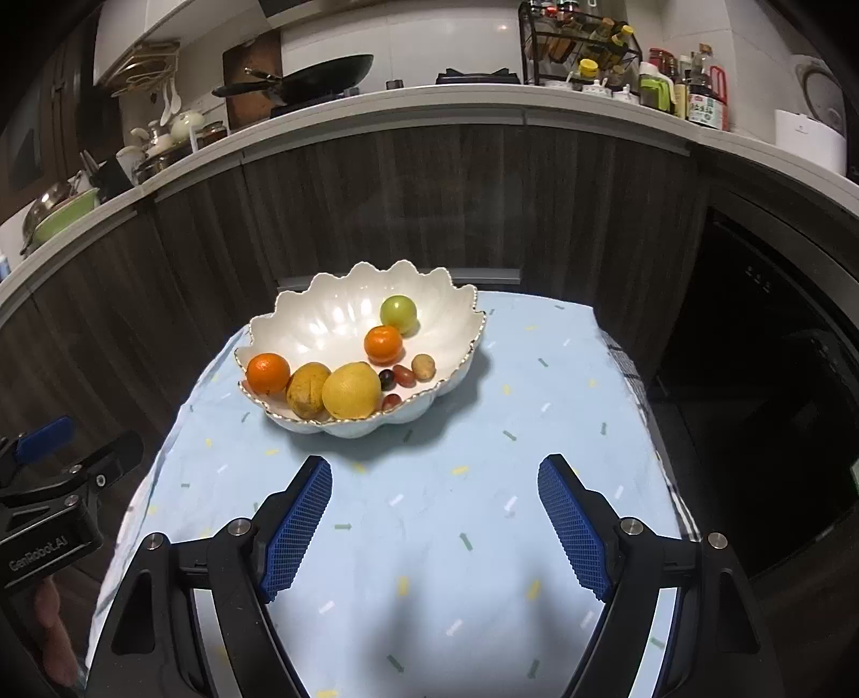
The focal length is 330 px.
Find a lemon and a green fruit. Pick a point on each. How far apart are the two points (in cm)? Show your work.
Lemon: pixel (353, 389), depth ≈ 29.5 cm
Green fruit: pixel (398, 308), depth ≈ 39.9 cm
Offset across the image ≈ 9.6 cm
Depth offset = 39.9 − 29.5 = 10.4 cm
Straight-line distance = √(offset across the image² + depth offset²) = √(9.6² + 10.4²) = 14.2 cm
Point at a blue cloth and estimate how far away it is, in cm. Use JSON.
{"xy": [436, 571], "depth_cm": 21.6}
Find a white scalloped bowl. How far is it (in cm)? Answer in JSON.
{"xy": [323, 323], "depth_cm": 44.0}
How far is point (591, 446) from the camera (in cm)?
27.9
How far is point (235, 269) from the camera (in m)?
0.720
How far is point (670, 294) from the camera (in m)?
0.628
